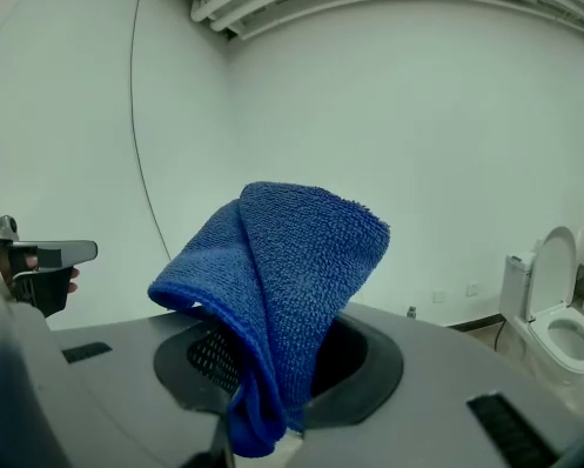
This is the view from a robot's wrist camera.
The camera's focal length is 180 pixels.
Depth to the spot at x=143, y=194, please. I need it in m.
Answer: 0.589
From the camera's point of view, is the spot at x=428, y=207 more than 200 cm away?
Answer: no
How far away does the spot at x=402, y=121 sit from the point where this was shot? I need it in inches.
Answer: 33.1
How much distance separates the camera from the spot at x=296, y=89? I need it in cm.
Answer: 97.5
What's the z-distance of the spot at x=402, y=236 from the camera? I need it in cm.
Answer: 100.7
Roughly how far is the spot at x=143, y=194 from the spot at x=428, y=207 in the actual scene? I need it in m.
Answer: 1.472
